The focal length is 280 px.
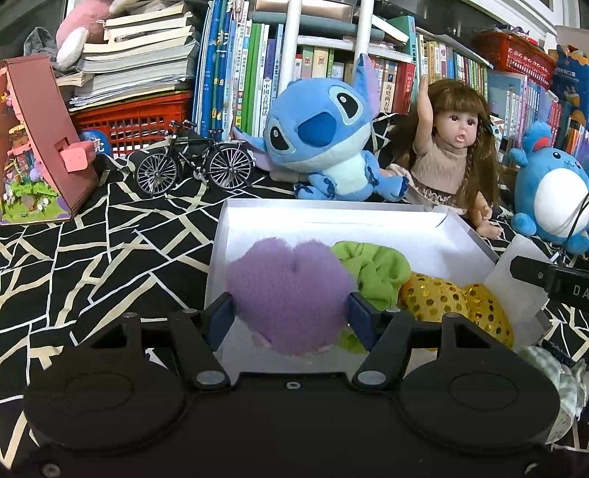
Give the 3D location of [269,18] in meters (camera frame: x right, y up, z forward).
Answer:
(-0.036, 0.335, 0.332)

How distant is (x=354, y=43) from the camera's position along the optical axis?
0.36 metres

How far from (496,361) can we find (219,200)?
1.192 feet

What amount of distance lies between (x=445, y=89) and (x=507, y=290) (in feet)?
0.97

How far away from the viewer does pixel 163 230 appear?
0.29m

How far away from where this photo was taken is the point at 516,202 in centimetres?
40.8

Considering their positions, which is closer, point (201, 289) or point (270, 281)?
point (270, 281)

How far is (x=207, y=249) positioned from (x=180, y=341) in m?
0.21

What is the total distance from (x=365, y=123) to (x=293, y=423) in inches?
13.63

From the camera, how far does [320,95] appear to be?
11.85 inches

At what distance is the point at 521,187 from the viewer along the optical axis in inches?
15.47

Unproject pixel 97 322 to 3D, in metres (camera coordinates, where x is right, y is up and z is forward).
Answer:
(-0.158, -0.073, 0.172)

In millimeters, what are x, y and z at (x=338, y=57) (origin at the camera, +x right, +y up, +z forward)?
(77, 295, 392)

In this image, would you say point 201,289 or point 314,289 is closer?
point 314,289

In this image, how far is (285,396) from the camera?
2.05 inches

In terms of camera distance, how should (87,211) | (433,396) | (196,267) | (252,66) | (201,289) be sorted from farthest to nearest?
1. (252,66)
2. (87,211)
3. (196,267)
4. (201,289)
5. (433,396)

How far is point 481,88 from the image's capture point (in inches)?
17.19

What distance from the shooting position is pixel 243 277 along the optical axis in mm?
135

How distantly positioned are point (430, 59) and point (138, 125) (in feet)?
1.79

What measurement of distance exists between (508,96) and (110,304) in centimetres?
74.5

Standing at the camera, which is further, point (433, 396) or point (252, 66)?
point (252, 66)

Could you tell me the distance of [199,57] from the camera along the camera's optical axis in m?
0.34

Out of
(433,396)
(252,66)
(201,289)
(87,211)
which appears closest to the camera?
(433,396)
